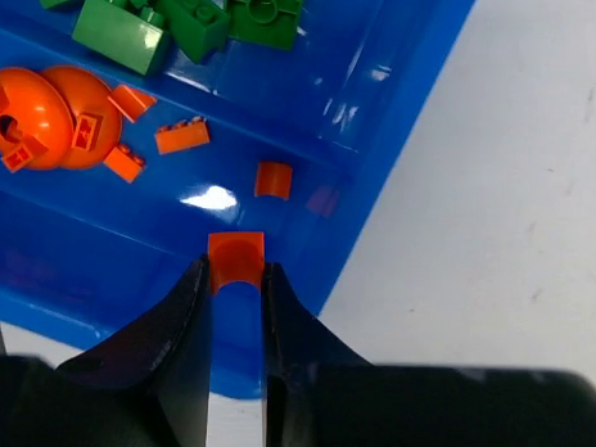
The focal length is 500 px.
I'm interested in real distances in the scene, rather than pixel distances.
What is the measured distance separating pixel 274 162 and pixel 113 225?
86 mm

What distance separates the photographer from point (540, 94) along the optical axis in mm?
246

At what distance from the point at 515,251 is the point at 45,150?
0.237 metres

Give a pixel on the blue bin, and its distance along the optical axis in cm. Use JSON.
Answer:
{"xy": [81, 266], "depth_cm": 20.5}

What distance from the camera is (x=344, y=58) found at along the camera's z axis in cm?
22.7

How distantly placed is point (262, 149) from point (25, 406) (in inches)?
8.27

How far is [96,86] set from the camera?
216mm

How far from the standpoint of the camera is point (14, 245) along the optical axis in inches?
7.76

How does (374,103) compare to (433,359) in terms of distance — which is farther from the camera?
(433,359)

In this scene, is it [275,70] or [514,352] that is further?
[514,352]

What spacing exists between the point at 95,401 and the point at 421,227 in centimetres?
23.6

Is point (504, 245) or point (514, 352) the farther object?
point (514, 352)

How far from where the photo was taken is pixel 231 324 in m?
0.216

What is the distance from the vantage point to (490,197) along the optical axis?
0.856ft

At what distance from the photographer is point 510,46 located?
0.238 metres

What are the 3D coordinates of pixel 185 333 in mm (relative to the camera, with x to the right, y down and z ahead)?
(-20, 20, 90)

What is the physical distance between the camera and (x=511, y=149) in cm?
25.4

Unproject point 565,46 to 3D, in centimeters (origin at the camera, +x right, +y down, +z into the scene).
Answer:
(12.4, -8.2, 24.0)
